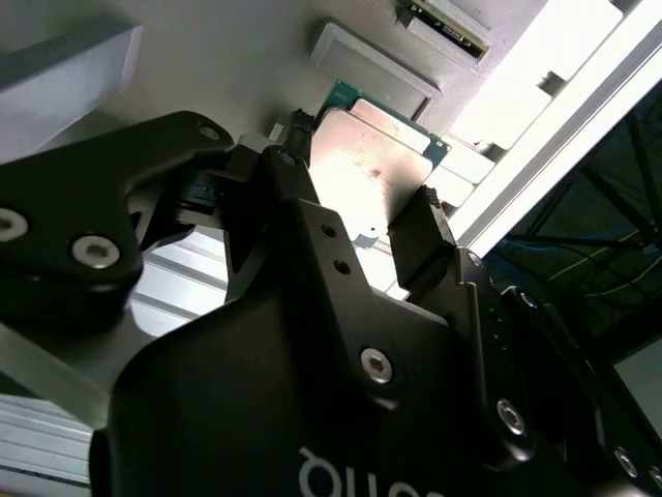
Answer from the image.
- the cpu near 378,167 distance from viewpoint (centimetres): 15
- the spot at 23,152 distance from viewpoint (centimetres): 12
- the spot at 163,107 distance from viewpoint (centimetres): 19
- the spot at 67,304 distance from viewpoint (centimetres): 6
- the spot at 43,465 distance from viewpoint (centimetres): 45
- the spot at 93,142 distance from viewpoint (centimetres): 8
